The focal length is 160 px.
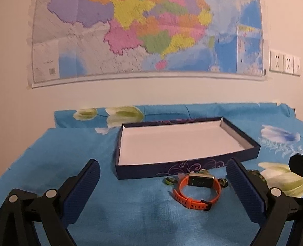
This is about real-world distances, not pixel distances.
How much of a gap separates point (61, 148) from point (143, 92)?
0.307 m

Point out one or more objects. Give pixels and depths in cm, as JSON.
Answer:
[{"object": "shallow dark blue box", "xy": [167, 172], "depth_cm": 26.8}, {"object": "orange watch", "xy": [196, 192], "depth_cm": 22.9}]

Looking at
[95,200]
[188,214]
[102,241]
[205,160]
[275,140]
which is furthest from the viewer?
[275,140]

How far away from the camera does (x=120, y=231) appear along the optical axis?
167 mm

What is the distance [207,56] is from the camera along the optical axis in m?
0.472

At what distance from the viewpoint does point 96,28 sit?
42.4 cm

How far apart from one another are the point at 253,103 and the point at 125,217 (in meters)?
0.594

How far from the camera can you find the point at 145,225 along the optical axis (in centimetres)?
17.7

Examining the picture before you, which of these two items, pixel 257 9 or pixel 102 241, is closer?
pixel 102 241

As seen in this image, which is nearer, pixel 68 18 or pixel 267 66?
pixel 68 18

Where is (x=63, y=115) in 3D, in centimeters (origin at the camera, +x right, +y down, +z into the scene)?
(-31.8, -2.3, 50.3)

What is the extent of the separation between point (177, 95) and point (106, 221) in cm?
43.6

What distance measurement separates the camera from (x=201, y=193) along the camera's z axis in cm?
22.5

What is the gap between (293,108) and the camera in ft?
1.828

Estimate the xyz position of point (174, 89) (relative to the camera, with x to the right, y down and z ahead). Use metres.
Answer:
(0.077, -0.112, 0.512)

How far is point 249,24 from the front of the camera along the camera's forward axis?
0.421 metres

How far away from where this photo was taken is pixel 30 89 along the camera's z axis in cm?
48.3

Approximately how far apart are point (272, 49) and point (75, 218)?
0.753 meters
